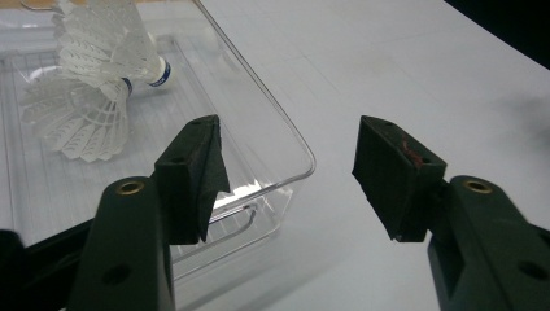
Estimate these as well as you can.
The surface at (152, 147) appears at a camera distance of 9 in.
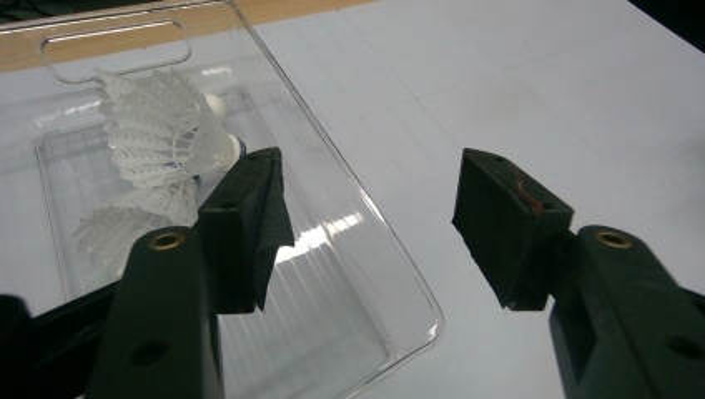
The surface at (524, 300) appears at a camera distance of 3 in.
